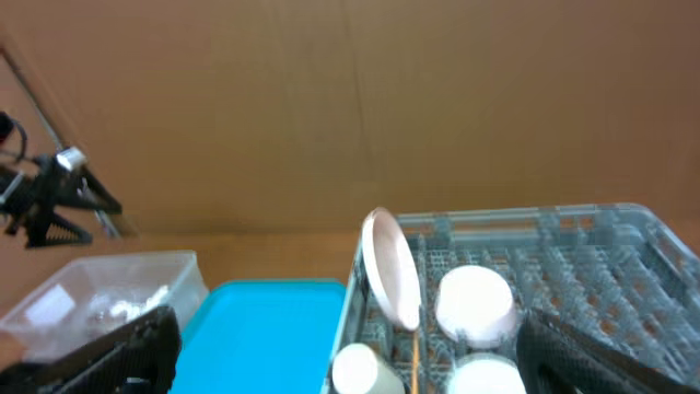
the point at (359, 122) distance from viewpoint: 74.1 cm
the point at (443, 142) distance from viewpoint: 72.4 cm
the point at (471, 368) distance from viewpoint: 40.7 cm
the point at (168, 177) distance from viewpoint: 94.2 cm
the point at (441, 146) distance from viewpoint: 72.9 cm
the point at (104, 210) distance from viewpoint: 51.8 cm
